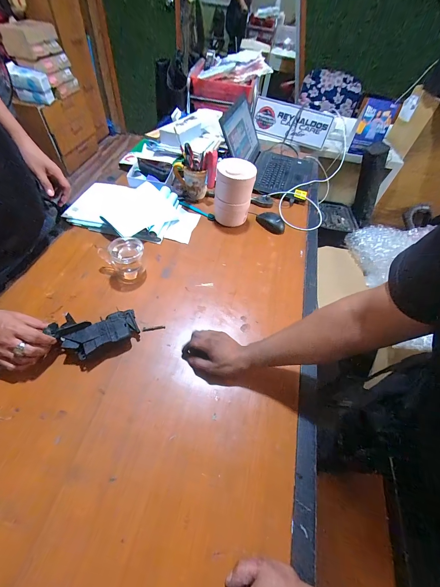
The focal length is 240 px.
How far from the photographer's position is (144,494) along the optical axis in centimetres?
39.6

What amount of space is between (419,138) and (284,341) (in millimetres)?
1621

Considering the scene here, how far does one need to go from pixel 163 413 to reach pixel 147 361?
113 mm

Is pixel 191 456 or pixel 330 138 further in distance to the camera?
pixel 330 138

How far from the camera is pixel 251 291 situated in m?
0.668

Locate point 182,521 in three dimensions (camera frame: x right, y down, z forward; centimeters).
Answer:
(-5.9, 35.7, 38.3)

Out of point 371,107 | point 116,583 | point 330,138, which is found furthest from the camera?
point 330,138

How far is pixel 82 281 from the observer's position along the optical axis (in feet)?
2.127

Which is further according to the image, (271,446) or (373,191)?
(373,191)

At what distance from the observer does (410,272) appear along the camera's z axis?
1.067 feet

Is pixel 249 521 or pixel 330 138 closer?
pixel 249 521

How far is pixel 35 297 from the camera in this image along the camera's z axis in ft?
1.972

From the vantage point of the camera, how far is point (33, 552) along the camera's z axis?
1.160ft

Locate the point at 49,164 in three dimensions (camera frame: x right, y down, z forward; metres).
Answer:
(-0.461, -0.349, 0.660)

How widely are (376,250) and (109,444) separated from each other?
0.988 m

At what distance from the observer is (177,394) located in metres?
0.496

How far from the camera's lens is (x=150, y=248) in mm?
729

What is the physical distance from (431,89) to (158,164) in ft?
5.297

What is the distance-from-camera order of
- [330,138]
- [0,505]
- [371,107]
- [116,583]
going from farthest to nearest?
[330,138] > [371,107] > [0,505] > [116,583]

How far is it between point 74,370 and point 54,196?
0.491 m

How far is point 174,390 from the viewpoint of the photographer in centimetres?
49.9

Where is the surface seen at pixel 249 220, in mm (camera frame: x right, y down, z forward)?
(101, -249, 834)

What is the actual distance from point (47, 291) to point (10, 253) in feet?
0.538
